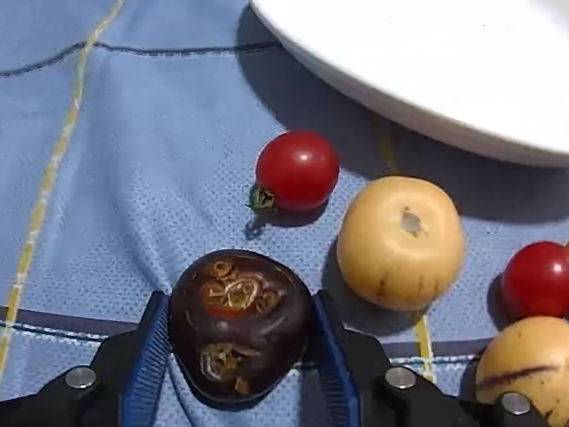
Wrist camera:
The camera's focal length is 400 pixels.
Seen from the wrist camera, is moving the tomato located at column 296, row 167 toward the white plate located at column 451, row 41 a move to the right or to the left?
right
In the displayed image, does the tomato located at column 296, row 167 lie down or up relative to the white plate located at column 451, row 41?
down
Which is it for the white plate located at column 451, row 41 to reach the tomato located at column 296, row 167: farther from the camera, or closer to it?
closer
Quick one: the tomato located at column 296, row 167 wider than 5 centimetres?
no
